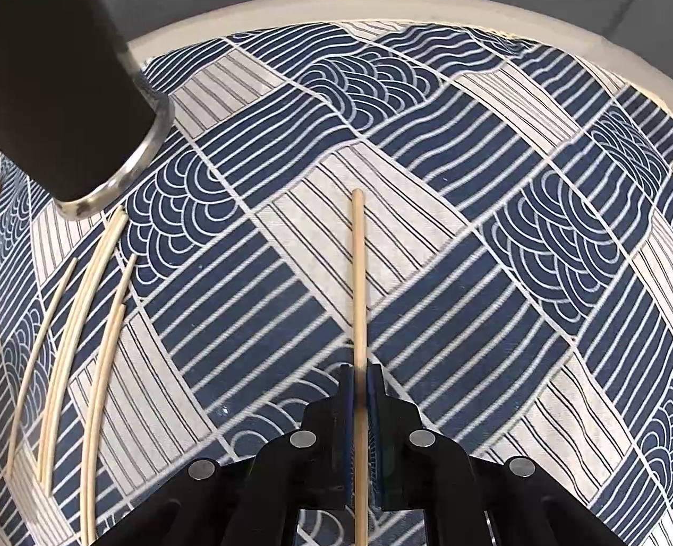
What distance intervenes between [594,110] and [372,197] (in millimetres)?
202

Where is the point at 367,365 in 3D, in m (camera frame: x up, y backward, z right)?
(-0.037, -0.126, 0.012)

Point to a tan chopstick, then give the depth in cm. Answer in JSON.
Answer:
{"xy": [358, 271], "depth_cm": 14.0}

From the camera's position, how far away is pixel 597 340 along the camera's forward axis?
0.121 metres

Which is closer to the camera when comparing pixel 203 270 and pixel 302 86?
pixel 203 270

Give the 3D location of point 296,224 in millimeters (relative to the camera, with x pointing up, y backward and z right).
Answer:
(23, -152, -19)

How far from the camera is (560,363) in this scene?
120 mm

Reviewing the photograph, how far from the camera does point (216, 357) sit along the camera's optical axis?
0.441 ft

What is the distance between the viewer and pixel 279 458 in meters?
0.068

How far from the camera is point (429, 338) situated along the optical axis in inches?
5.11

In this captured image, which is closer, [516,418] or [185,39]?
[516,418]

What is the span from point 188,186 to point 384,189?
0.353 ft

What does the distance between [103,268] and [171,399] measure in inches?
3.47

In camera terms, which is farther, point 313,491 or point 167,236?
point 167,236

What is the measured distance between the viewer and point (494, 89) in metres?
0.174

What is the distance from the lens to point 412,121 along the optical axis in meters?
0.168

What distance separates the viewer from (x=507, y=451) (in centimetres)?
11.0

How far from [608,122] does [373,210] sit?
0.692 ft
